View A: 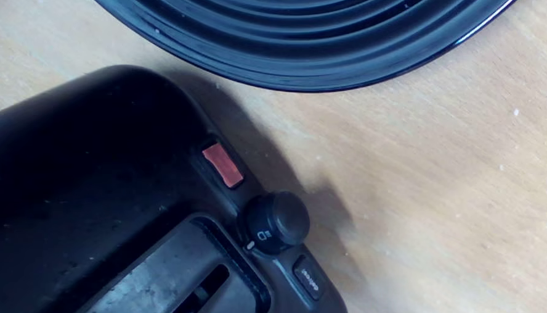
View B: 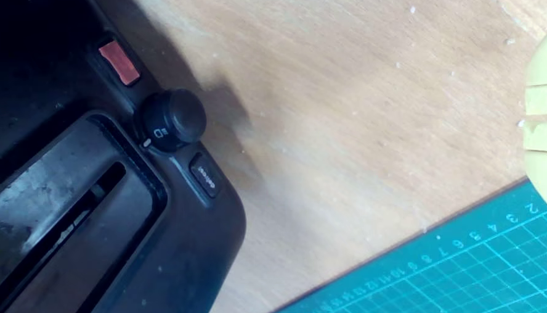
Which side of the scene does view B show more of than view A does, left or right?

Right

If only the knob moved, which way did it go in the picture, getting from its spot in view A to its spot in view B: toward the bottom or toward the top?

Toward the top

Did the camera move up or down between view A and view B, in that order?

Down

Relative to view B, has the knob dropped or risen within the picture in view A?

Dropped

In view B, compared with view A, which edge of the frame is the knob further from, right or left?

Right

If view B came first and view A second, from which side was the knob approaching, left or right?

Left

